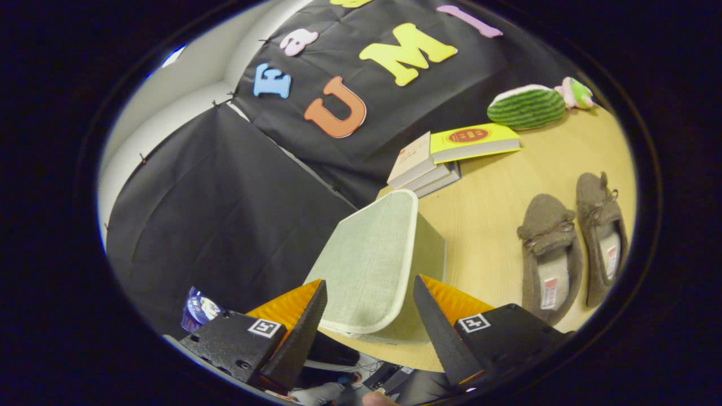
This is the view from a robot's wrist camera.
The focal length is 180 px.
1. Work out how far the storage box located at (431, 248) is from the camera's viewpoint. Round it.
About 30 cm
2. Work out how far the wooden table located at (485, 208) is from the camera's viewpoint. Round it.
About 35 cm
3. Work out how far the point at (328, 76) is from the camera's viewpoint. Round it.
About 67 cm
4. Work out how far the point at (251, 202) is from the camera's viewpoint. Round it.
About 91 cm
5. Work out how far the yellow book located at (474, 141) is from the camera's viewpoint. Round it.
About 42 cm
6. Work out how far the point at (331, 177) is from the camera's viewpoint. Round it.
About 113 cm
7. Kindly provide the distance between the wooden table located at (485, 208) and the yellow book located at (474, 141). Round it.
About 23 cm
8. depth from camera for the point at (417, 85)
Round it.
About 59 cm
